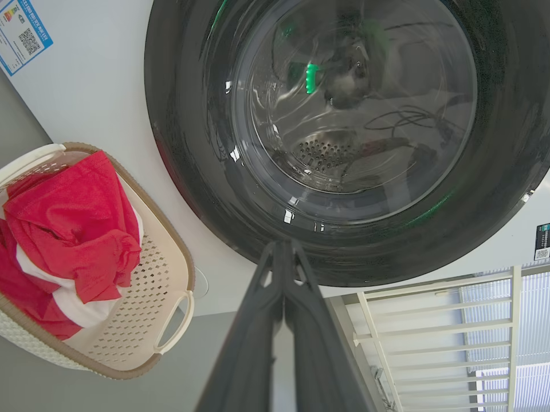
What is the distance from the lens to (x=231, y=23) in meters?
0.282

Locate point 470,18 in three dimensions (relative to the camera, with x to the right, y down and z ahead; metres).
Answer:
(0.186, -0.179, 0.243)

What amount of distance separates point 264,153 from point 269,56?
0.119 metres

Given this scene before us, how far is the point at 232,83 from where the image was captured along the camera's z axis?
33.0cm

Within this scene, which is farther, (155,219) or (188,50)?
(155,219)

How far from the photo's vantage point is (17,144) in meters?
0.389

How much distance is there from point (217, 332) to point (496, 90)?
0.710 meters

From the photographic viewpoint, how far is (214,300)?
1.774 feet

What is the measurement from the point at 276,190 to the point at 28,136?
1.198 feet

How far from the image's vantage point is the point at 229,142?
0.352 metres

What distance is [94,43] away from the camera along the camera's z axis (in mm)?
325

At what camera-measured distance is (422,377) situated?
5.233ft

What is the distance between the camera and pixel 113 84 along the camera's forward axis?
349 millimetres

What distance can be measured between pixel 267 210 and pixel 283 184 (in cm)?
4.4

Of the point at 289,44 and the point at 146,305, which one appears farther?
the point at 146,305

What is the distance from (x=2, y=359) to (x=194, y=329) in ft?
1.148

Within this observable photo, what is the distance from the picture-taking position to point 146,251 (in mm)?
464

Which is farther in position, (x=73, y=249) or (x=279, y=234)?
(x=279, y=234)

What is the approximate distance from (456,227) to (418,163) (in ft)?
0.305

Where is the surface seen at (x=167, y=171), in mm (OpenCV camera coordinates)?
(-152, -49, 404)

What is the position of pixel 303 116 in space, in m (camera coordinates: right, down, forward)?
(0.037, -0.112, 0.347)
